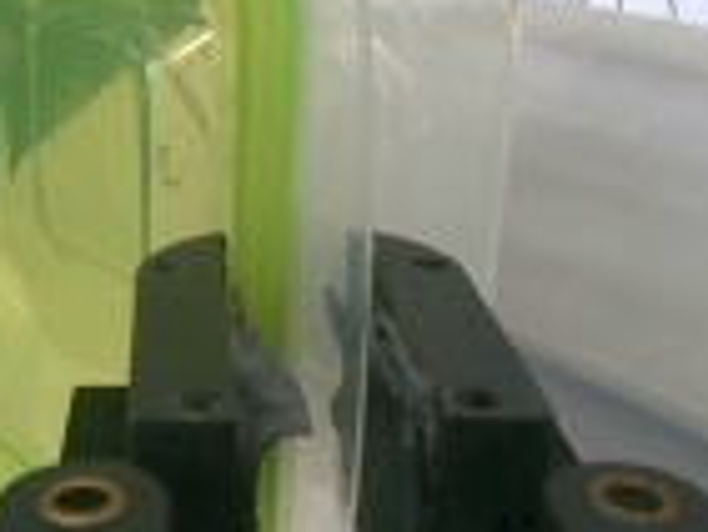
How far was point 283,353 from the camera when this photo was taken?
3.42 inches

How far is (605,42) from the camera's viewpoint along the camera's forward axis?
456 millimetres

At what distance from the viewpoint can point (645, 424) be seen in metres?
0.356

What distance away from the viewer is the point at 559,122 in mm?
435

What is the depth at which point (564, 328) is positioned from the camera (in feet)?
1.220

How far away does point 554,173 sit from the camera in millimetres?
418

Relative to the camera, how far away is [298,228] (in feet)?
0.282

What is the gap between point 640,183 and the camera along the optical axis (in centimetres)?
40.1

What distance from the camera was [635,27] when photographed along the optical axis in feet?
1.496

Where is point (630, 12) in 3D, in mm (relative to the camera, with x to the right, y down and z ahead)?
(110, -103, 463)
